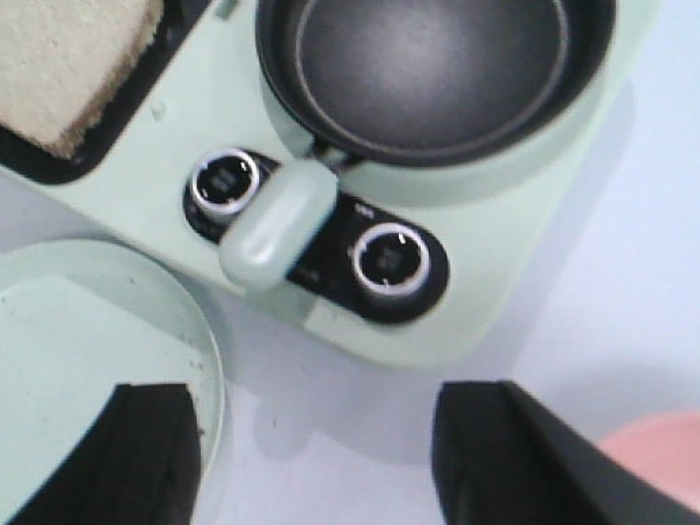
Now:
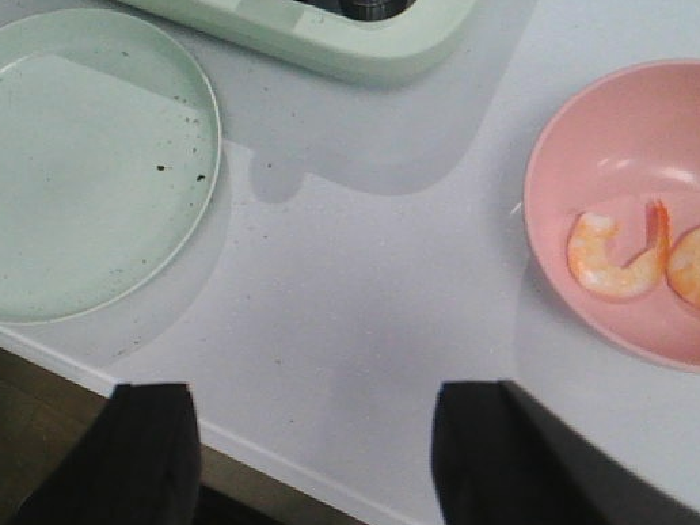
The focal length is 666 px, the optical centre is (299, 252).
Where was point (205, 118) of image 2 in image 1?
[209, 365]
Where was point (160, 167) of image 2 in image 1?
hidden
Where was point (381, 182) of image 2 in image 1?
[388, 456]
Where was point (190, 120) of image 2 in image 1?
[194, 364]
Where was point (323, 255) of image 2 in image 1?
out of view
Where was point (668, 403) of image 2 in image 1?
out of view
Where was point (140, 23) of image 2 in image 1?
[149, 262]
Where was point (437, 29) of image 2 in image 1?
[453, 341]
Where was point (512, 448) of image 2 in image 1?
on the gripper
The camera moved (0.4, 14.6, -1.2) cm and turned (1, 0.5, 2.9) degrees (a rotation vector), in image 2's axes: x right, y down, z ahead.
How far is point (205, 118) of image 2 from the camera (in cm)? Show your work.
Same point in image 1: (209, 365)
Lens distortion: small
Corrected for the turn = (209, 365) rotated by (-1, -0.5, -2.9) degrees = (209, 382)
Shift in y = 382 - 118 = 264 px
Pixels from centre = 382 - 252 = 130 px
Depth = (focal length × move down - pixels from centre × move ahead) / shift = (666 × 14.6 - 130 × (-1.2)) / 264 = (9723.6 - (-156)) / 264 = 9879.6 / 264 = 37.4 cm
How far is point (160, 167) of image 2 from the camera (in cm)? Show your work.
Same point in image 1: hidden, so can't triangulate
Estimated depth ≈ 37.1 cm
